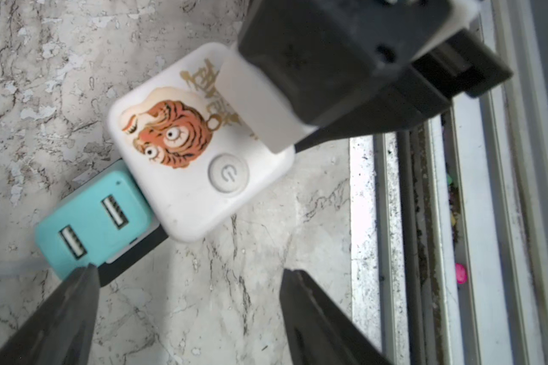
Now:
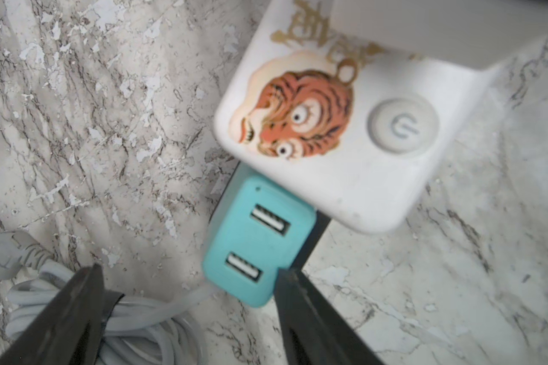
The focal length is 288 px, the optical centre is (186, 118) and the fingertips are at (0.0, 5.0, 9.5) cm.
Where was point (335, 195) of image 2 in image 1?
[168, 201]
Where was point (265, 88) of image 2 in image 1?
[159, 103]
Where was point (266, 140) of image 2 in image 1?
[142, 139]
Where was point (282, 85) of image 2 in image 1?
[171, 107]
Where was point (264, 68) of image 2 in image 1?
[165, 89]
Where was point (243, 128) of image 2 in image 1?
[130, 122]
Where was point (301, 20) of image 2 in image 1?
[203, 74]
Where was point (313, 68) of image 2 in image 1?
[195, 108]
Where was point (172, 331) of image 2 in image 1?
out of view
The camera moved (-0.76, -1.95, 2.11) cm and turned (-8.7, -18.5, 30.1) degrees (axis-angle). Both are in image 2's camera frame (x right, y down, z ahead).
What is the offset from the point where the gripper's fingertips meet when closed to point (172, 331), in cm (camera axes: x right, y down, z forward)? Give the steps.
In image 1: out of view, so can't triangulate
Depth by eye: about 17.4 cm
Right of the camera: about -0.9 cm
Down from the camera: about 12.1 cm
Offset = (right, down, depth) - fingertips = (-0.9, 12.1, 17.4) - (0.0, 5.0, 9.5) = (-0.9, 7.1, 7.9) cm
Between the fingers? no
